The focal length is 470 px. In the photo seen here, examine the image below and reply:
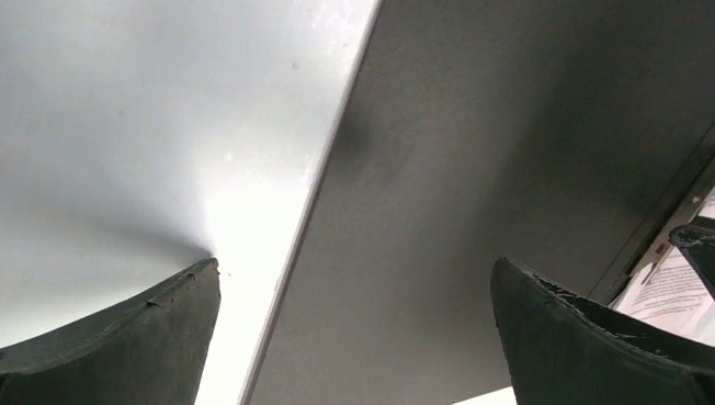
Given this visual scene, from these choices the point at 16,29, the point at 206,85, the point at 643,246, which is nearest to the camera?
the point at 16,29

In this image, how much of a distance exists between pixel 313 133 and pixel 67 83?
0.208 feet

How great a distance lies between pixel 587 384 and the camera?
86 mm

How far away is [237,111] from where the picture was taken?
0.413 ft

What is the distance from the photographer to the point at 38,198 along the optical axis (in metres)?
0.11

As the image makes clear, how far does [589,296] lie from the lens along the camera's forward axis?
316 mm

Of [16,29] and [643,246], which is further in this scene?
[643,246]

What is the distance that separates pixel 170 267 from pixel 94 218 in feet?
0.09

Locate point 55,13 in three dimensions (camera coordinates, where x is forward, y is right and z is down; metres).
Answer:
(0.095, -0.061, -0.038)

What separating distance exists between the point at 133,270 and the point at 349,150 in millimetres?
74

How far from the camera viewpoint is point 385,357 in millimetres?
236

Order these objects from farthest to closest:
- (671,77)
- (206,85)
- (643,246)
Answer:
(643,246) → (671,77) → (206,85)

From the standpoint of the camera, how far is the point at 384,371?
9.54 inches

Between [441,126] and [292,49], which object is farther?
[441,126]

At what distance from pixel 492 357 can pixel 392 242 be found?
15.8 cm

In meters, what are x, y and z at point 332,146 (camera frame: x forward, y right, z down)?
(0.148, -0.008, -0.017)

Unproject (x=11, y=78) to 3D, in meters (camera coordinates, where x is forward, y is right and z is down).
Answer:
(0.098, -0.072, -0.026)

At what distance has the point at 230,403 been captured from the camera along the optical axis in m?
0.20

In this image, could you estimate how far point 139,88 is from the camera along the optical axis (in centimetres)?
11.1

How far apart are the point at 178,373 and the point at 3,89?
7.4cm

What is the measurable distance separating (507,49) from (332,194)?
0.08 meters

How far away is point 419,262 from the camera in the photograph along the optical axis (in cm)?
20.4

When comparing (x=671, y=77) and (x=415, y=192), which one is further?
(x=671, y=77)
